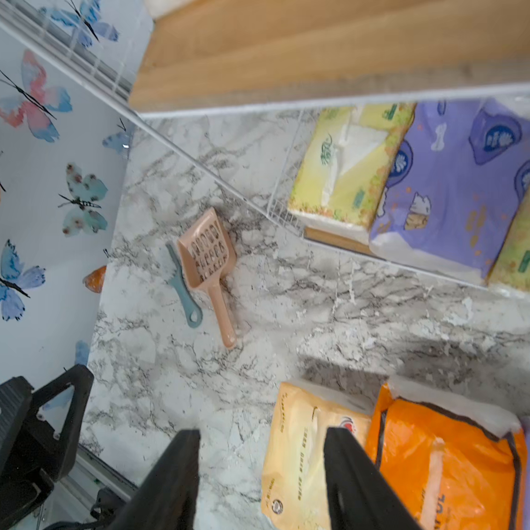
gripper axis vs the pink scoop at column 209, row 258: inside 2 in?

Nope

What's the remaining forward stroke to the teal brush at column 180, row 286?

14.6 in

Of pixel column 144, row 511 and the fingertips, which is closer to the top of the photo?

The fingertips

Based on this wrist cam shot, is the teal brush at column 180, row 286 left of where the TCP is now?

Yep

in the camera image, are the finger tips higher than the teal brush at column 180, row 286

Nope

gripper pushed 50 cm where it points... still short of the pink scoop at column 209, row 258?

Nope

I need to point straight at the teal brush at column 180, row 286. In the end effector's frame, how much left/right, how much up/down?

4.8 in left, 5.8 in down

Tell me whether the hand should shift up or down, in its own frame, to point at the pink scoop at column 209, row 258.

Down

